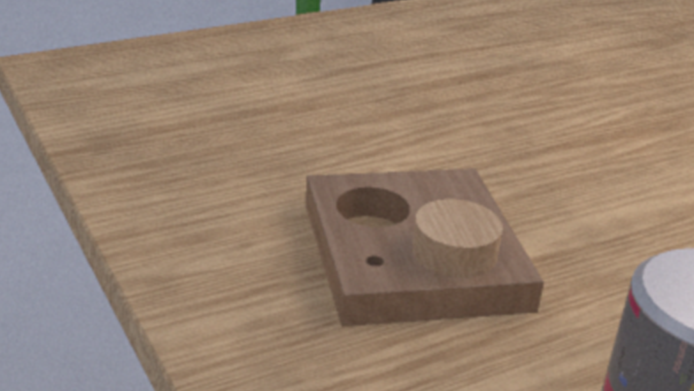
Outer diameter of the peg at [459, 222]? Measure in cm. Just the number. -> 5.2
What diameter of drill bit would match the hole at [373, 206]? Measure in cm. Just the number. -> 4.8
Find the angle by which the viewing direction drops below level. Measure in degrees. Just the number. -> 32
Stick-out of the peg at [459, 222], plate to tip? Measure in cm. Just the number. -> 2.2
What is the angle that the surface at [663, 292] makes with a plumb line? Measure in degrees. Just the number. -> 90
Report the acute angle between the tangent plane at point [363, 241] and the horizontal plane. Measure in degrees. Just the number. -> 0
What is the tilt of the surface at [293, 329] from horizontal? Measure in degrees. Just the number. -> 0
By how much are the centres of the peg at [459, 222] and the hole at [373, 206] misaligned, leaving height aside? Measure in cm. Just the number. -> 6.7
